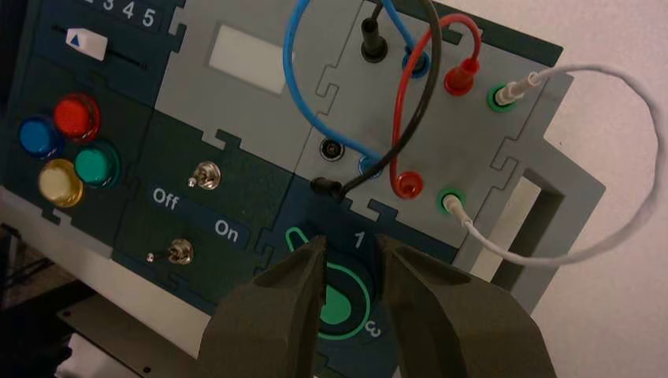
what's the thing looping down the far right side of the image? A white cable
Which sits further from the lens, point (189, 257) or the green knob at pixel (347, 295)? point (189, 257)
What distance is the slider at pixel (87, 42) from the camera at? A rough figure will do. 198 mm
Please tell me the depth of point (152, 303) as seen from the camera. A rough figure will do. 336 mm
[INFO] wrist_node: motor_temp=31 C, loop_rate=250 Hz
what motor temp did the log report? The log reported a motor temp of 31 C.
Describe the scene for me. A modular task board with grey and dark panels sits at an angle on a light surface, seen from above with dark gripper fingers at the bottom. It has coloured round buttons, toggle switches, a slider and a dial with green markings. Blue, black, red and white cables are plugged into sockets on the grey panels.
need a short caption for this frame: A gripper hovers over a task board fitted with buttons, switches, a dial and plugged-in cables.
